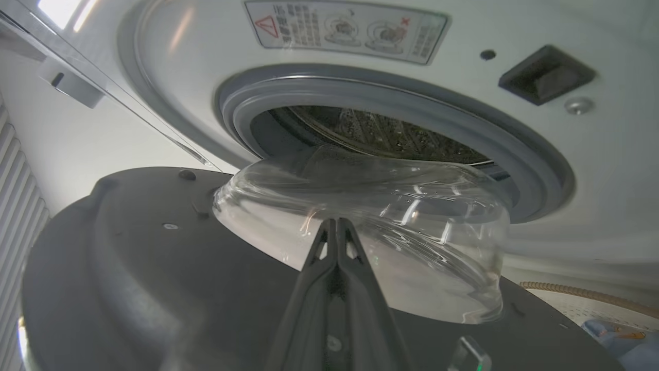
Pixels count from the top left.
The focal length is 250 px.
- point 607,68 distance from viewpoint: 3 inches
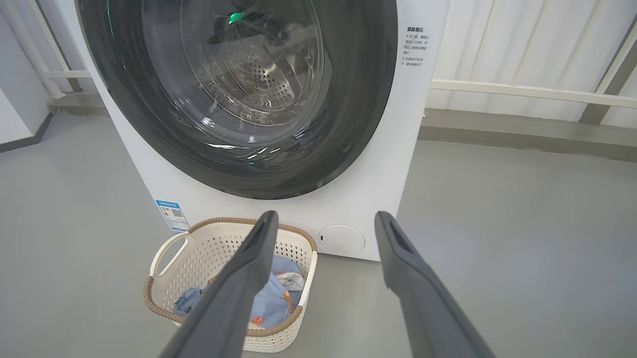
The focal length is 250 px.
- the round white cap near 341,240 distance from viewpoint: 21 inches
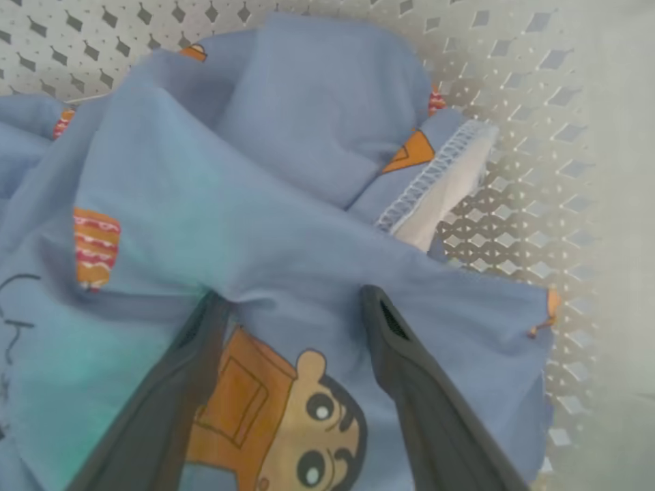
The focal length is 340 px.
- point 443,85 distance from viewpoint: 5 inches
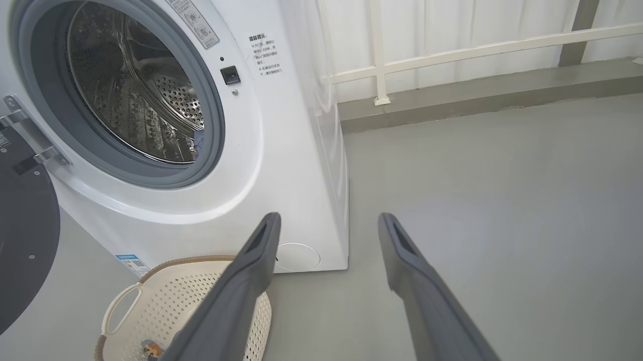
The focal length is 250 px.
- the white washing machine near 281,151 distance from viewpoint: 15 inches
